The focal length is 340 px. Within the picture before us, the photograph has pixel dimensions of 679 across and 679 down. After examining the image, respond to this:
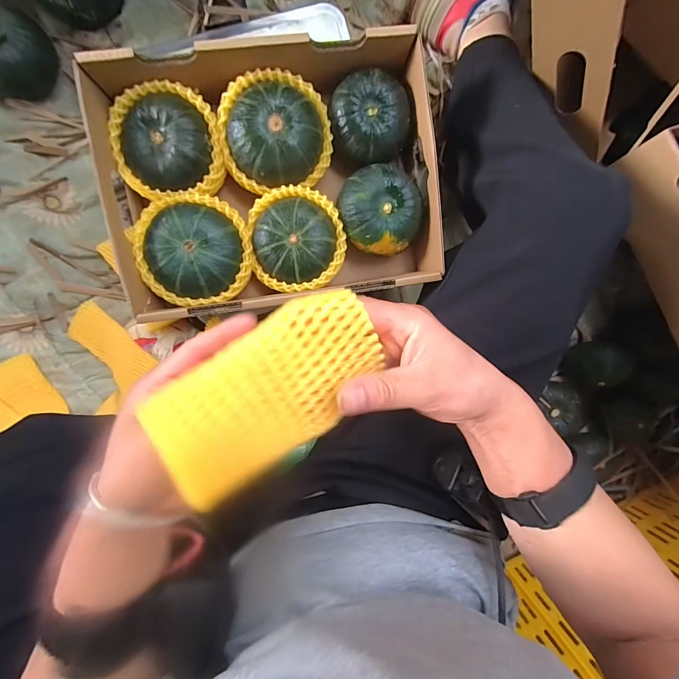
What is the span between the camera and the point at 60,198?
47.6 centimetres

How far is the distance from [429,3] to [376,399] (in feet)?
1.819

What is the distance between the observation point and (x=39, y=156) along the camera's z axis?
18.43 inches

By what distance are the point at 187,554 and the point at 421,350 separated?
0.717 feet

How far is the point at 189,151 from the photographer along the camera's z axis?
1.199ft

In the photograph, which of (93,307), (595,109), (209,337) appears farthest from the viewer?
(93,307)

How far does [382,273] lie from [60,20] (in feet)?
1.781

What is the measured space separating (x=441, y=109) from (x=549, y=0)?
6.64 inches

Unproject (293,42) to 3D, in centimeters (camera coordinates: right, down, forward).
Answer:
(-4.7, -30.1, 34.7)

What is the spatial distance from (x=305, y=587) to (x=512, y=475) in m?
0.169

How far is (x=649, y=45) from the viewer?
398 mm

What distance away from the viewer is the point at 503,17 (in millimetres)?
443

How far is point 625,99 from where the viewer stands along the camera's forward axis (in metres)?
0.468

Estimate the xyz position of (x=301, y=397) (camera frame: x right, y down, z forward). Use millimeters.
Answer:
(-23, 34, 205)

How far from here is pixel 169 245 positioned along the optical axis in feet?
1.224

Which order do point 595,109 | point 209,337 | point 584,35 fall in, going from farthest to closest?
point 595,109 → point 584,35 → point 209,337

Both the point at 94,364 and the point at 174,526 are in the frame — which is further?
the point at 94,364

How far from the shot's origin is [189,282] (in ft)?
1.249

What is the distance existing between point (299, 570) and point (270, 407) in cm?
14.3

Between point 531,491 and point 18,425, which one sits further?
point 18,425

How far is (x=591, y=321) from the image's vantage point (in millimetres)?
569

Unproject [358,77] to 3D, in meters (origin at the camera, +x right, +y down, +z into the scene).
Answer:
(0.021, -0.289, 0.377)

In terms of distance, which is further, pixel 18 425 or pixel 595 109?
pixel 595 109
